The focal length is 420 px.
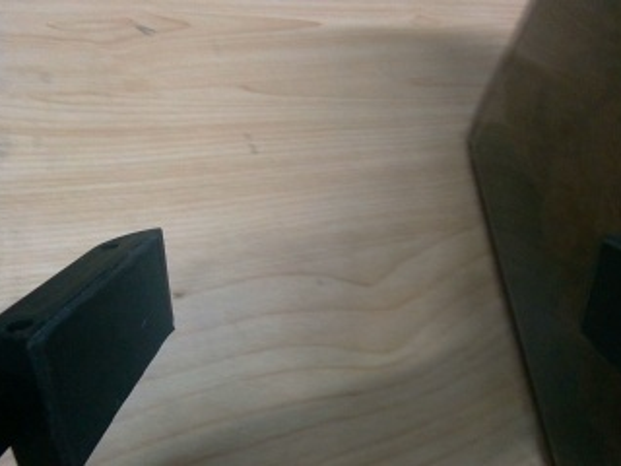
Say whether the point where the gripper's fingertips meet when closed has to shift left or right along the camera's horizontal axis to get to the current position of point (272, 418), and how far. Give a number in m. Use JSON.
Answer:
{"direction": "left", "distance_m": 0.028}

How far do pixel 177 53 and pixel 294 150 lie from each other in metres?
0.078

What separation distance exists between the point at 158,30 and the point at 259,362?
0.172m

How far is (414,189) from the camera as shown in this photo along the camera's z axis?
0.185 m

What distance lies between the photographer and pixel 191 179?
0.167 meters

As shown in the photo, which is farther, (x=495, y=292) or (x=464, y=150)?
(x=464, y=150)

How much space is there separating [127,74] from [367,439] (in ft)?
0.585

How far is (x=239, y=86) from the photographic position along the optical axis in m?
0.201

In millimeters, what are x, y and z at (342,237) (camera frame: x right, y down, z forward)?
(13, 2, 165)

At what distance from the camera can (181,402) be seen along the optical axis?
12.4 centimetres

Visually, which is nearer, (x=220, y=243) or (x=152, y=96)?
(x=220, y=243)

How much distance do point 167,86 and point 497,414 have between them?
7.37 inches

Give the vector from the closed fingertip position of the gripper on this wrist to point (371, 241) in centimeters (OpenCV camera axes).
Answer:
(0.8, -0.4, 5.3)

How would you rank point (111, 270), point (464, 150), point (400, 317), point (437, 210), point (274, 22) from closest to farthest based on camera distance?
point (111, 270) < point (400, 317) < point (437, 210) < point (464, 150) < point (274, 22)

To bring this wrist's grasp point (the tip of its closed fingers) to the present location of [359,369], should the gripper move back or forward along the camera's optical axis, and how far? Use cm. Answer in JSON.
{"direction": "forward", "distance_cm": 2.5}

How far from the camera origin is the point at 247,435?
0.123 meters

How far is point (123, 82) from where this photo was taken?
0.619 ft

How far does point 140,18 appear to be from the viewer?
215mm

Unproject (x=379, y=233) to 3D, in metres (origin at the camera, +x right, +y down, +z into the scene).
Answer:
(0.028, 0.000, 0.169)

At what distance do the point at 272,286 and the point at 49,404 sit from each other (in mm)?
93

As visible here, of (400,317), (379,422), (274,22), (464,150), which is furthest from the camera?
(274,22)

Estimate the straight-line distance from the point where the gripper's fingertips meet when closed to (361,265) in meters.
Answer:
0.047

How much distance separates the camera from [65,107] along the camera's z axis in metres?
0.176

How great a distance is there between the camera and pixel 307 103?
0.202m

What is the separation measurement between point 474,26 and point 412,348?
23.5 cm

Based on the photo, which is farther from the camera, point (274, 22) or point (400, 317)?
point (274, 22)

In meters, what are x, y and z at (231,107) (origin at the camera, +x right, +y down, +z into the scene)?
(-0.035, -0.056, 0.192)
